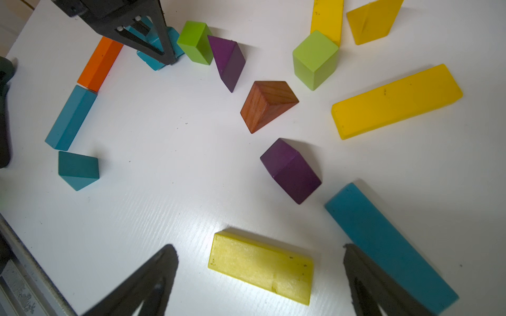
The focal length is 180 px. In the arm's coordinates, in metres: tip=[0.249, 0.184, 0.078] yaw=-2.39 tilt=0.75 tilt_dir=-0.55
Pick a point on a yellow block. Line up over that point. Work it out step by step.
Yellow block: at (261, 267)
Spot straight below the gripper: (277, 234)
Error right in the picture ≈ -0.011 m
Error up in the picture ≈ -0.022 m
Picture right, in the arm's axes = (cos(yaw), sin(yaw)) = (cos(-2.39), sin(-2.39)) = (-0.731, -0.683)
Picture up, in the arm's axes = (-sin(yaw), cos(yaw)) = (0.683, -0.731)
Move = error right × picture right + error up × picture up = -0.011 × (-0.731, -0.683) + (-0.022) × (0.683, -0.731) = (-0.007, 0.024) m
New position = tip + move = (0.249, 0.184) + (-0.007, 0.024) = (0.242, 0.208) m
Distance to move = √((-0.007)² + 0.024²) = 0.025 m
Lined up before moving (within 0.02 m)? 0.025 ≥ 0.02, so no
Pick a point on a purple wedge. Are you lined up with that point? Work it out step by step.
Purple wedge: at (290, 169)
Spot straight below the gripper: (277, 234)
Error right in the picture ≈ 0.017 m
Error up in the picture ≈ 0.052 m
Picture right, in the arm's axes = (cos(yaw), sin(yaw)) = (cos(-2.39), sin(-2.39)) = (-0.731, -0.683)
Picture up, in the arm's axes = (-sin(yaw), cos(yaw)) = (0.683, -0.731)
Move = error right × picture right + error up × picture up = 0.017 × (-0.731, -0.683) + 0.052 × (0.683, -0.731) = (0.023, -0.050) m
New position = tip + move = (0.249, 0.184) + (0.023, -0.050) = (0.272, 0.134) m
Distance to move = √(0.023² + (-0.050)²) = 0.055 m
Lined up (within 0.02 m)? 0.055 ≥ 0.02, so no
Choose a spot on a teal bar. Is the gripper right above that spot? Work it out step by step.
Teal bar: at (388, 245)
Spot straight below the gripper: (277, 234)
Error right in the picture ≈ 0.084 m
Error up in the picture ≈ -0.002 m
Picture right, in the arm's axes = (cos(yaw), sin(yaw)) = (cos(-2.39), sin(-2.39)) = (-0.731, -0.683)
Picture up, in the arm's axes = (-sin(yaw), cos(yaw)) = (0.683, -0.731)
Move = error right × picture right + error up × picture up = 0.084 × (-0.731, -0.683) + (-0.002) × (0.683, -0.731) = (-0.063, -0.056) m
New position = tip + move = (0.249, 0.184) + (-0.063, -0.056) = (0.186, 0.128) m
Distance to move = √((-0.063)² + (-0.056)²) = 0.084 m
Lined up (within 0.02 m)? 0.084 ≥ 0.02, so no
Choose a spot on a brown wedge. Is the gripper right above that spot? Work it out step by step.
Brown wedge: at (266, 105)
Spot straight below the gripper: (277, 234)
Error right in the picture ≈ -0.003 m
Error up in the picture ≈ 0.107 m
Picture right, in the arm's axes = (cos(yaw), sin(yaw)) = (cos(-2.39), sin(-2.39)) = (-0.731, -0.683)
Picture up, in the arm's axes = (-sin(yaw), cos(yaw)) = (0.683, -0.731)
Move = error right × picture right + error up × picture up = -0.003 × (-0.731, -0.683) + 0.107 × (0.683, -0.731) = (0.075, -0.076) m
New position = tip + move = (0.249, 0.184) + (0.075, -0.076) = (0.324, 0.108) m
Distance to move = √(0.075² + (-0.076)²) = 0.107 m
Lined up (within 0.02 m)? 0.107 ≥ 0.02, so no
